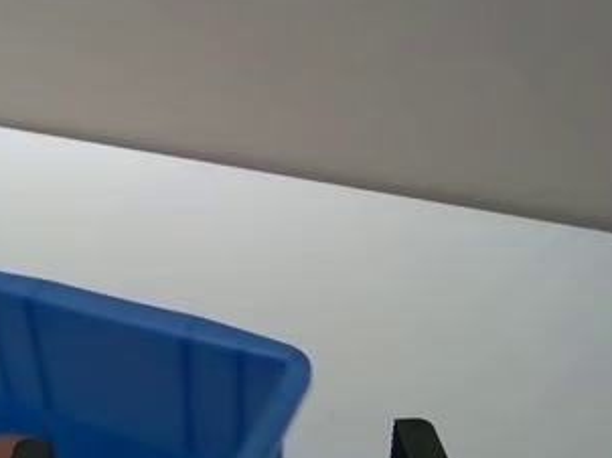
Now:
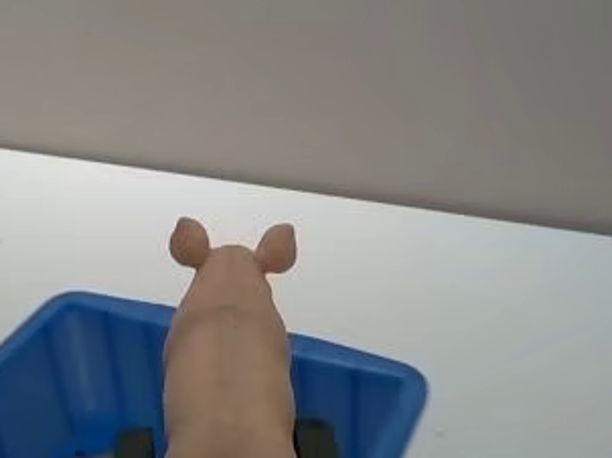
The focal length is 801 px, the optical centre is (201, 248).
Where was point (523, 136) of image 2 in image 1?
[434, 113]
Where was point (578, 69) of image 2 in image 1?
[488, 47]
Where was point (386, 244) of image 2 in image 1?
[294, 219]
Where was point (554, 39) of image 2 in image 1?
[465, 15]
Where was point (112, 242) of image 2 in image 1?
[13, 211]
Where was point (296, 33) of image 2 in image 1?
out of view
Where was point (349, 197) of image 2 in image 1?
[261, 171]
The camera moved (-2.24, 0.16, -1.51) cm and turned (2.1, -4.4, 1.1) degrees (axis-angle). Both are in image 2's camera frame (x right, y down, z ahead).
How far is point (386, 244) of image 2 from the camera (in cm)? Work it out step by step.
In image 1: (294, 219)
Lens distortion: small
Corrected for the turn = (294, 219) rotated by (-2.1, 4.4, -1.1) degrees = (357, 246)
Shift in x = 357 - 386 = -29 px
Pixels from centre = 357 - 201 = 156 px
Depth = (focal length * move right - pixels from centre * move ahead) / shift = (801 * (-2.24) - 156 * (-1.51)) / (-29) = (-1794.24 - (-235.56)) / (-29) = -1558.68 / (-29) = 53.7 cm
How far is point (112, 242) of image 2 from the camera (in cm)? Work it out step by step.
In image 1: (13, 211)
Lens distortion: small
Corrected for the turn = (13, 211) rotated by (-2.1, 4.4, -1.1) degrees = (77, 244)
Shift in x = 77 - 112 = -35 px
Pixels from centre = 77 - 201 = -124 px
Depth = (focal length * move right - pixels from centre * move ahead) / shift = (801 * (-2.24) - (-124) * (-1.51)) / (-35) = (-1794.24 - 187.24) / (-35) = -1981.48 / (-35) = 56.6 cm
